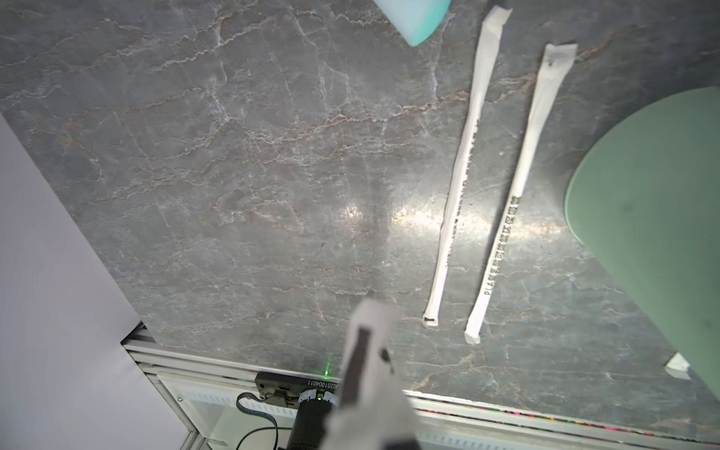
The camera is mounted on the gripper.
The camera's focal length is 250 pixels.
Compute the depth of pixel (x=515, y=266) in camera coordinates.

around 8.3 inches

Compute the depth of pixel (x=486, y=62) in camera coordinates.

around 5.6 inches

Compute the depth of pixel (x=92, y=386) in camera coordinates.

around 14.0 inches

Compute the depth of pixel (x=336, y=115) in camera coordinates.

around 6.7 inches

